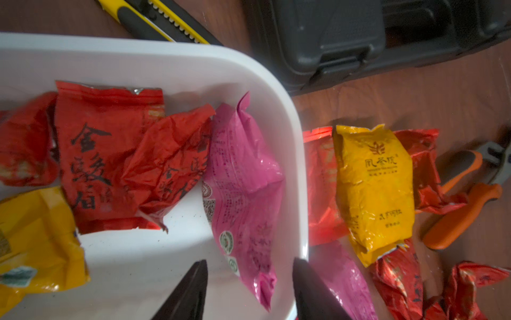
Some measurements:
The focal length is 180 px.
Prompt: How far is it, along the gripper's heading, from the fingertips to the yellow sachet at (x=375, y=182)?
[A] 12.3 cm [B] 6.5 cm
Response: [B] 6.5 cm

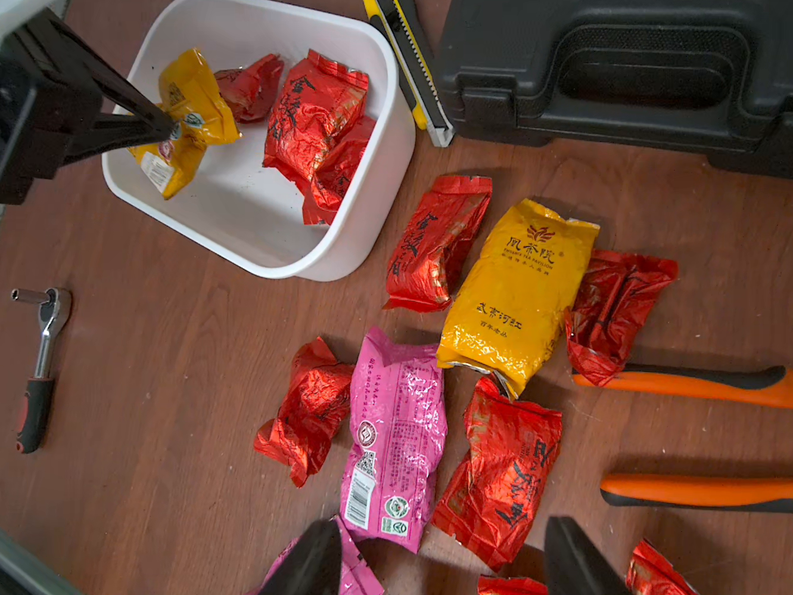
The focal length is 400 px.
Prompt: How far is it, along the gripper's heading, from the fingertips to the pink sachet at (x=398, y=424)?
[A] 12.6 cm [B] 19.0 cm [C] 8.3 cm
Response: [A] 12.6 cm

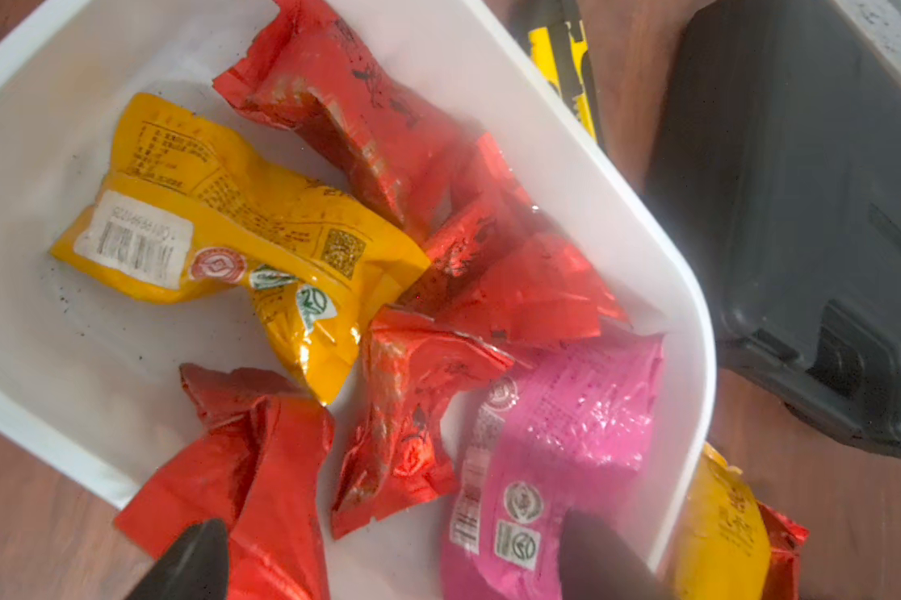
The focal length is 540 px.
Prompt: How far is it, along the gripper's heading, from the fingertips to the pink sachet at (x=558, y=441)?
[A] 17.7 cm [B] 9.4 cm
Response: [B] 9.4 cm

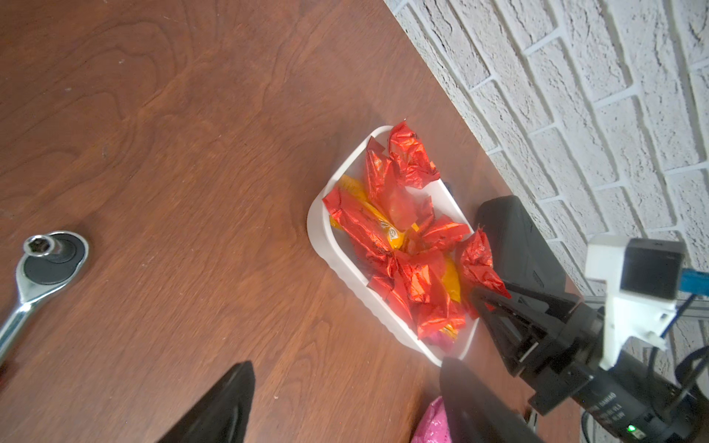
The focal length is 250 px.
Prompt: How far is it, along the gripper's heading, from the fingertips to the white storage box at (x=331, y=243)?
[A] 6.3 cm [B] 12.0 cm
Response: [B] 12.0 cm

